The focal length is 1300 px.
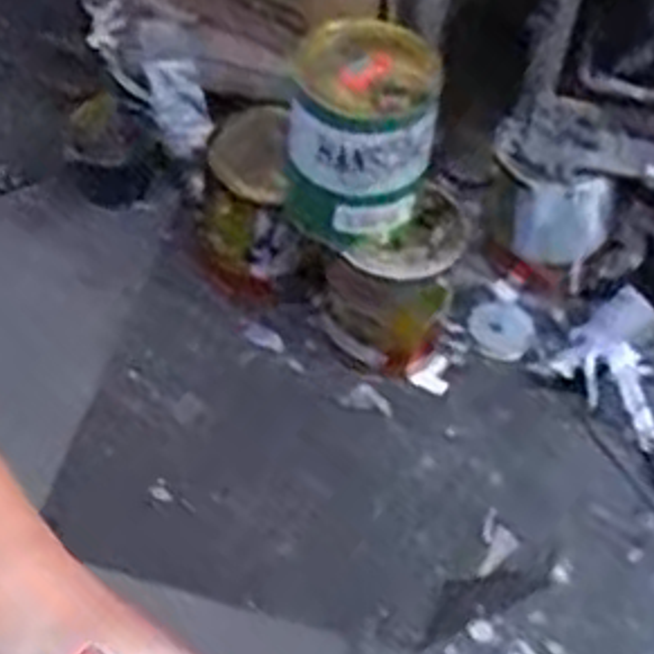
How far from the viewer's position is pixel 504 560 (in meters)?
1.57

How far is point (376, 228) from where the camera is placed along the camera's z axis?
1562 millimetres

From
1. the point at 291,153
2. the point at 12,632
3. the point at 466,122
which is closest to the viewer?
the point at 12,632

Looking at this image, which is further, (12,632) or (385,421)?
(385,421)

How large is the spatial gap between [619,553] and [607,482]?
10.6 centimetres

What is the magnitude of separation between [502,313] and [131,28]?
66.6 centimetres

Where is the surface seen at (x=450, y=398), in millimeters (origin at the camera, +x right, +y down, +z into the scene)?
(165, 97, 1748)

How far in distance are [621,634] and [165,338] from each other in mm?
740

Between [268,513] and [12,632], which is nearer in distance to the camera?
[12,632]

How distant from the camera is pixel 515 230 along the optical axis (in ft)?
6.41

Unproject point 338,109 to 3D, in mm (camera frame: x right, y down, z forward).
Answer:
(12, -248, 1508)

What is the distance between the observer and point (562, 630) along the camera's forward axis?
1519 millimetres

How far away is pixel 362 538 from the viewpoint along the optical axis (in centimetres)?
161.7

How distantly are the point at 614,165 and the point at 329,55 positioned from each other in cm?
46.6

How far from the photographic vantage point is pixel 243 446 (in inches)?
66.53

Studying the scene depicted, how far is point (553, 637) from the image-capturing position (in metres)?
1.51

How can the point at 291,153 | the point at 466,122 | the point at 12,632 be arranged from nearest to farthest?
the point at 12,632, the point at 291,153, the point at 466,122

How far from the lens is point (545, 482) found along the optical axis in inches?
65.54

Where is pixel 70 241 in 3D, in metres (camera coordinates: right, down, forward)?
(-0.385, -0.127, 1.946)

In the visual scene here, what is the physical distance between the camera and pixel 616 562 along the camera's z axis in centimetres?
157.2

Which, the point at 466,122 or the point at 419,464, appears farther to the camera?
the point at 466,122

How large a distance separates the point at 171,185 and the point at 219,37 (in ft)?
0.73

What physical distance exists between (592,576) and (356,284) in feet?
1.54
